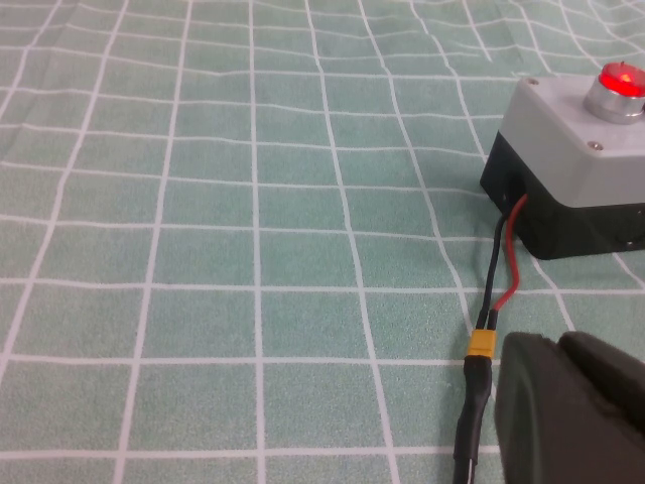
the yellow connector at (483, 346) width (real) (centimeters)	1
d(the button switch at (621, 79), the yellow connector at (483, 346)) (centimeters)	14
